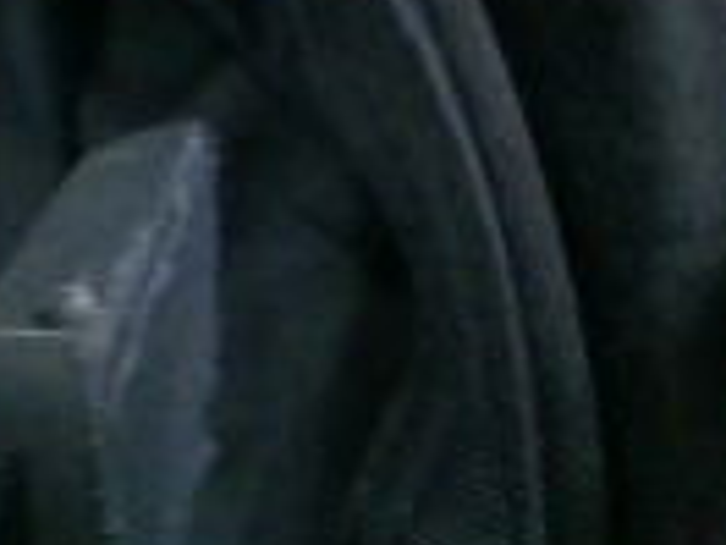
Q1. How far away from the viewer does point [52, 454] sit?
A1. about 7.4cm

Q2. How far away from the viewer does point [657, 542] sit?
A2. about 11.3cm

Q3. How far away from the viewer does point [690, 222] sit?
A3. about 9.3cm

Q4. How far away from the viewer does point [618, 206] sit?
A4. about 10.7cm

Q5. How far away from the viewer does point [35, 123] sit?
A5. about 15.8cm

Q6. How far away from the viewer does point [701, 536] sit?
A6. about 10.6cm

